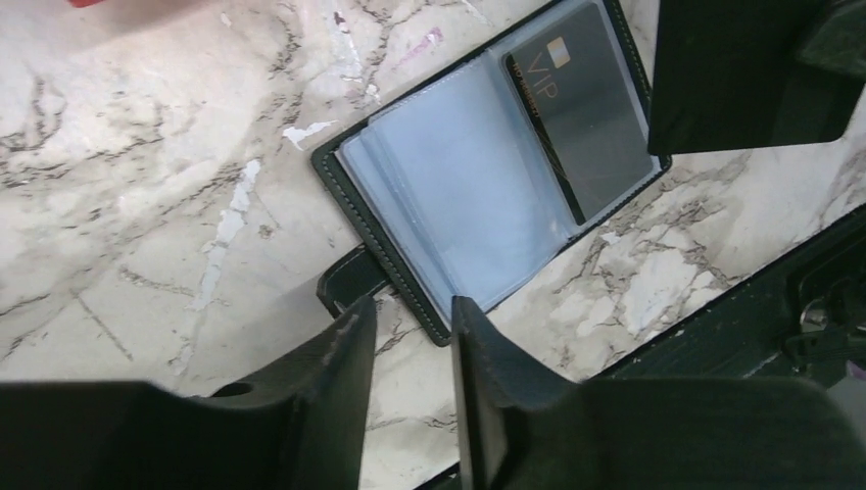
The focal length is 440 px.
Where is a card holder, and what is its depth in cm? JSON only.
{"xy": [440, 174], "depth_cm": 18.4}
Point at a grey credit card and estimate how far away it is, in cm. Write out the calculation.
Location: (567, 68)
Endpoints: (549, 28), (624, 192)
Span in the image = √((624 − 549)² + (192 − 28)²) = 180 px
True span ≈ 8.6 cm
Distance = focal length × true span / span in the image = 440 × 8.6 / 180 = 21.0 cm
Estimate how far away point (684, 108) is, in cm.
13.2
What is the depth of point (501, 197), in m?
0.197
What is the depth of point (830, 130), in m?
0.128
